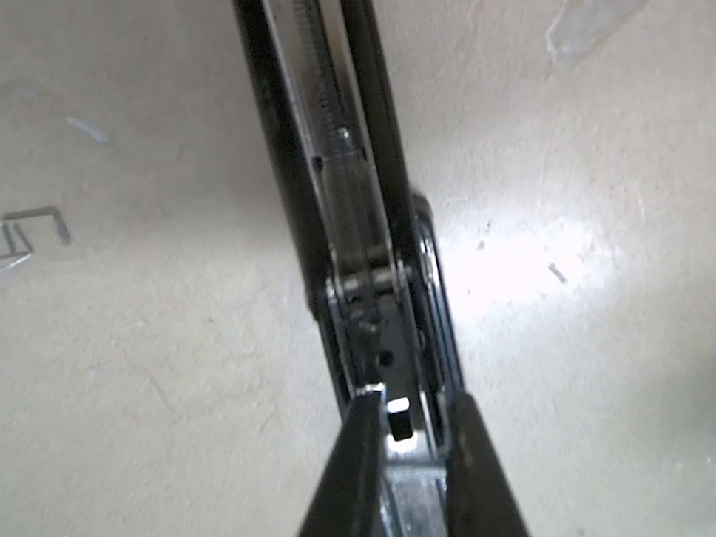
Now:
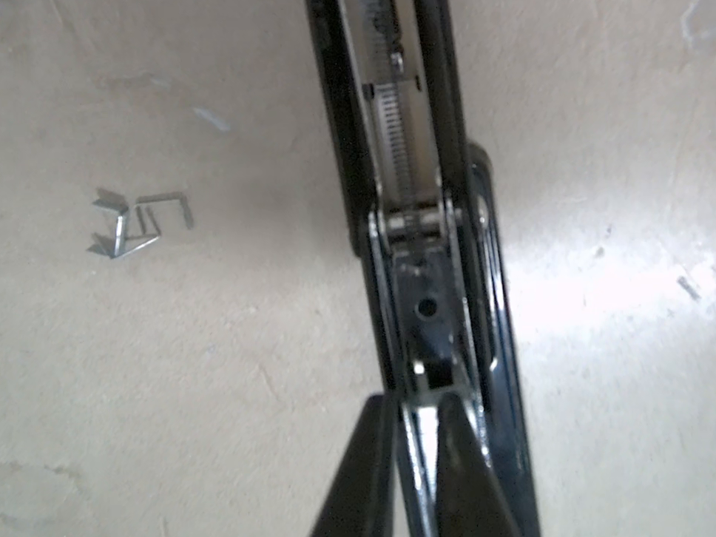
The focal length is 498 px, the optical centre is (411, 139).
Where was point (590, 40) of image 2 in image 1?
[468, 52]
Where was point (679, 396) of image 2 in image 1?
[553, 368]
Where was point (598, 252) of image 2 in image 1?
[479, 245]
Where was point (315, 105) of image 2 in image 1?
[200, 114]
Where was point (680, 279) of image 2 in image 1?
[550, 265]
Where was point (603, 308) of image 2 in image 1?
[486, 296]
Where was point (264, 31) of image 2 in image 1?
[142, 38]
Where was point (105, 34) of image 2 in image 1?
out of view
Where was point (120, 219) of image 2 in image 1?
out of view
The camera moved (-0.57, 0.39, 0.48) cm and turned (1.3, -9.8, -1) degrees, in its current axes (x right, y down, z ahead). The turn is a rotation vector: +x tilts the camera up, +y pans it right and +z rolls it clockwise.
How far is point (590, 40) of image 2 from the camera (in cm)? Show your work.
Match in image 1: (468, 52)
Lens distortion: small
With the camera's turn undone = (468, 52) rotated by (-1.3, 9.8, 1) degrees = (558, 63)
Disparity in x = 558 - 590 = -32 px
Pixels from centre = 558 - 411 = 147 px
Depth = (focal length * move right - pixels from centre * move ahead) / disparity = (498 * (-0.57) - 147 * 0.48) / (-32) = (-283.86 - 70.56) / (-32) = -354.42 / (-32) = 11.1 cm
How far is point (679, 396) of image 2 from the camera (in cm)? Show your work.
Match in image 1: (553, 368)
Lens distortion: small, but non-square pixels can throw off triangulation
Estimated depth ~ 12.5 cm
